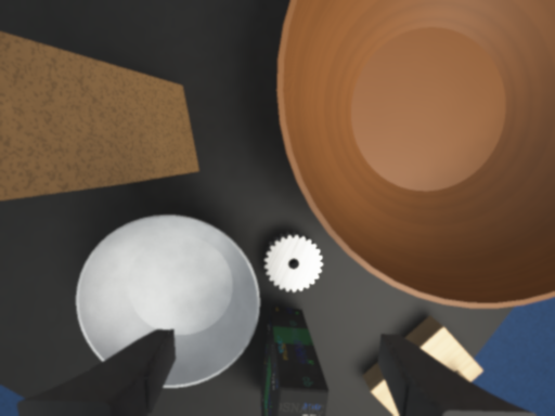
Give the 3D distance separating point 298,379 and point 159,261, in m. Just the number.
0.12

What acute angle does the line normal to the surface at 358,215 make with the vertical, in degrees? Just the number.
49

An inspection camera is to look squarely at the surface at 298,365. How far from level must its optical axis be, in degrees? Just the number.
0

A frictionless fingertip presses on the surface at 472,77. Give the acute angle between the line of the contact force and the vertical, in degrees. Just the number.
0

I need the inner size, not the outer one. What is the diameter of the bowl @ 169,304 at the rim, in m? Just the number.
0.11

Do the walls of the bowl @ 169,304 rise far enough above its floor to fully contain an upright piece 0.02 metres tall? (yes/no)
yes

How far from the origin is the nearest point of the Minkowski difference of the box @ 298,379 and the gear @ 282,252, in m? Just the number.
0.02

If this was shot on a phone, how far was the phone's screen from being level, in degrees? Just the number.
8

